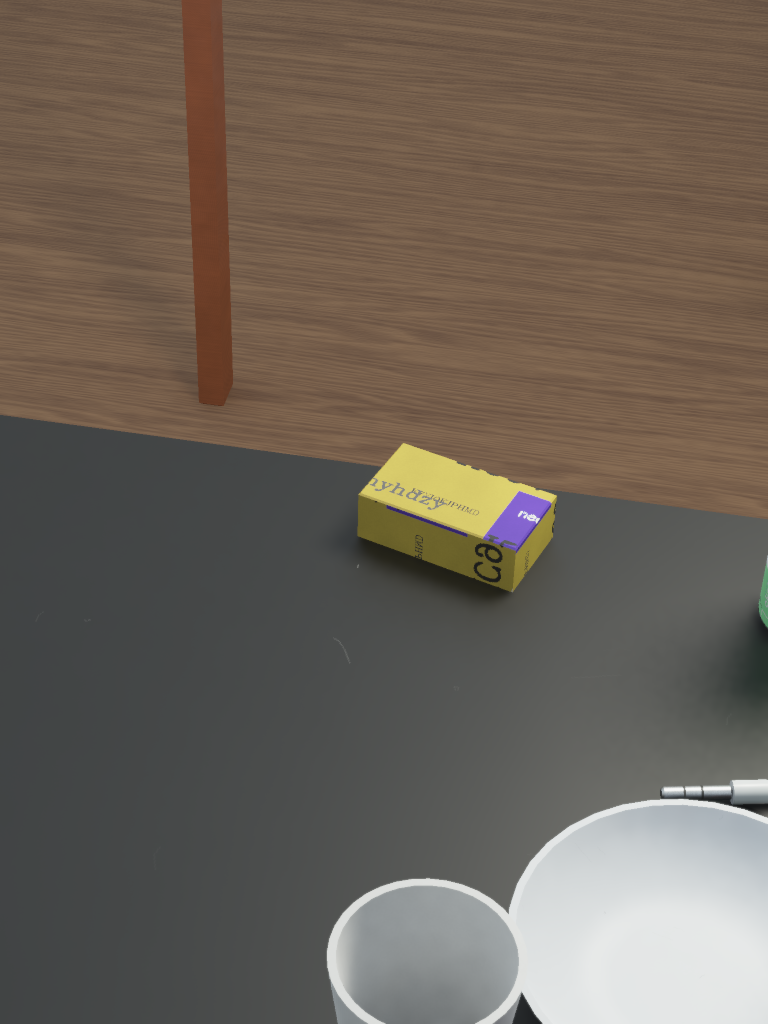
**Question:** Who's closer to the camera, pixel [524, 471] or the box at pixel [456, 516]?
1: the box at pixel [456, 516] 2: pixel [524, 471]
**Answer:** 1

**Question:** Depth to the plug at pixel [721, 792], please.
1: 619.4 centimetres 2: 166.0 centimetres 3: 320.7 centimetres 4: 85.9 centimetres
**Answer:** 4

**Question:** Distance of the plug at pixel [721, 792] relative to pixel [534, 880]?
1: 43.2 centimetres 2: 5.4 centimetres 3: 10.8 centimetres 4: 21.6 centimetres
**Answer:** 3

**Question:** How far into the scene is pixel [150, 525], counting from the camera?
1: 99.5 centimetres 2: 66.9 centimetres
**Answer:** 1

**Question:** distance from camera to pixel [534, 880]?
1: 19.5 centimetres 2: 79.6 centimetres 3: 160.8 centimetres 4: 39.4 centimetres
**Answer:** 2

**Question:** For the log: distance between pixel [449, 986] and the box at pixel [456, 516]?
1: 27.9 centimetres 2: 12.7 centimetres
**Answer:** 1

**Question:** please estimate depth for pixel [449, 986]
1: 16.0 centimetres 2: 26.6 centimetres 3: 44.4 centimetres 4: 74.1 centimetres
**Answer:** 4

